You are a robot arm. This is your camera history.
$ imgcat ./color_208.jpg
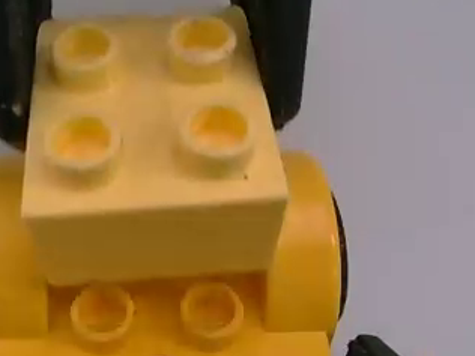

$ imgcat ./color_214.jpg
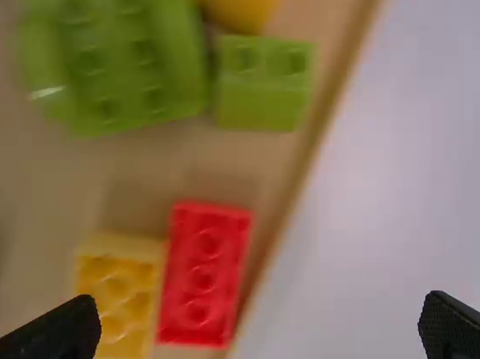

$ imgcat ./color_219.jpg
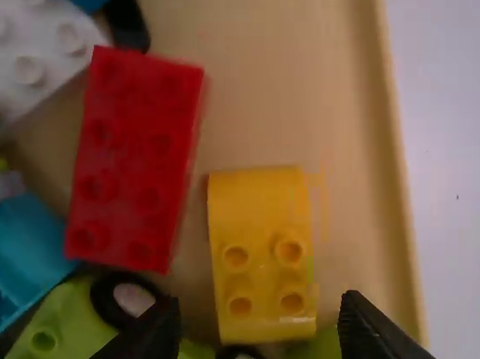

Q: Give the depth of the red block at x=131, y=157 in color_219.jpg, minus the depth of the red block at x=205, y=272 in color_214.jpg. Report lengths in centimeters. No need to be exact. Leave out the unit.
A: -5
